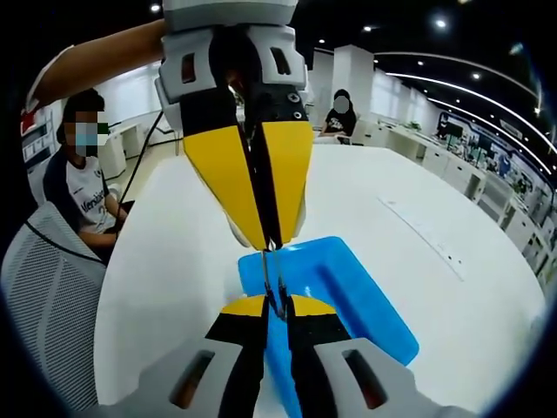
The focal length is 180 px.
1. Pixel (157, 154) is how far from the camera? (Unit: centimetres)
Approximately 295.8 cm.
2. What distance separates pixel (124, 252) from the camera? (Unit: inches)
Approximately 8.6 in.
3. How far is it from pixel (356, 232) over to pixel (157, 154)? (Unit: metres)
Approximately 3.896 m.
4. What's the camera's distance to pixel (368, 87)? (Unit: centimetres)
Approximately 319.8 cm.
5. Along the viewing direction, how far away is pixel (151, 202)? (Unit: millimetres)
Approximately 338 mm.
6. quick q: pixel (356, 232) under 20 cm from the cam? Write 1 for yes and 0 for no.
0
